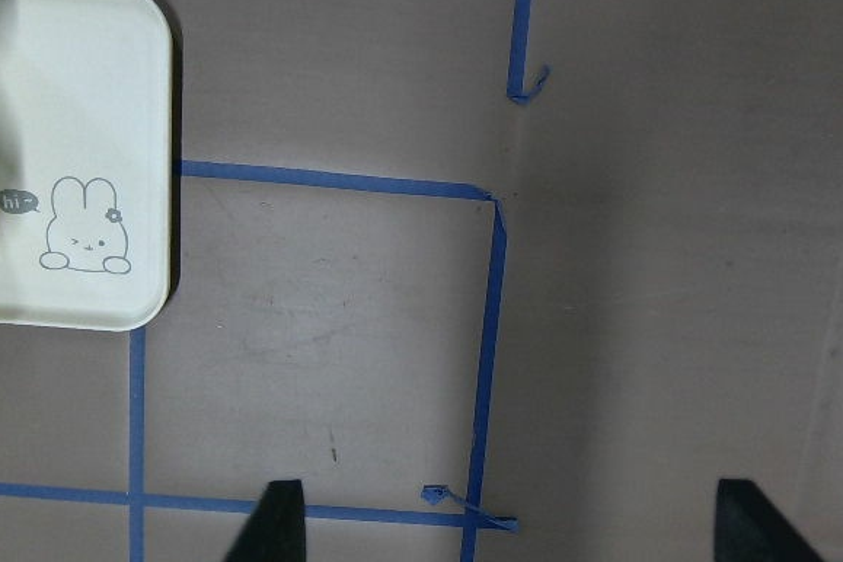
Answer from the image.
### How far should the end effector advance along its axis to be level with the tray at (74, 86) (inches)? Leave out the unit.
11.2

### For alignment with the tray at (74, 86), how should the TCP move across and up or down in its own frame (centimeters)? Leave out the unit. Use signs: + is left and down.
[26.3, -13.1]

